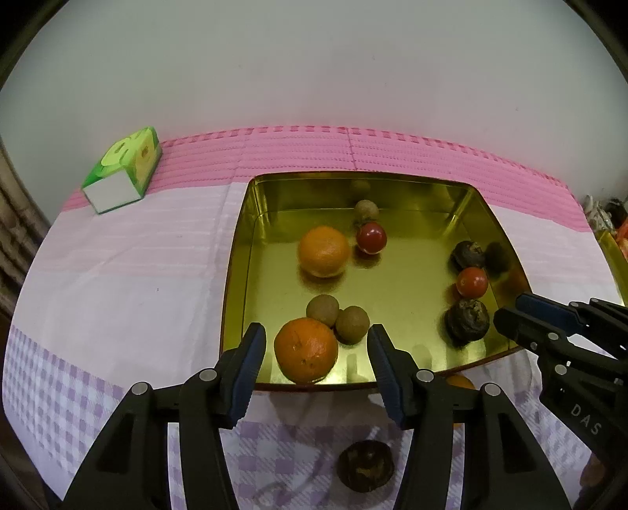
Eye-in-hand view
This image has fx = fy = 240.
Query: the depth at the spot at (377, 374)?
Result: approx. 9.7 centimeters
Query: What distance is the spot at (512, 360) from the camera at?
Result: approx. 15.6 centimeters
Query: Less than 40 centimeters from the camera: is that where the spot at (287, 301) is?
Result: yes
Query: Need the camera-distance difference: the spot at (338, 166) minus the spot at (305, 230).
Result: approx. 6.3 centimeters
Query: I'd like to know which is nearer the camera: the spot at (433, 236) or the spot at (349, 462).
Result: the spot at (349, 462)
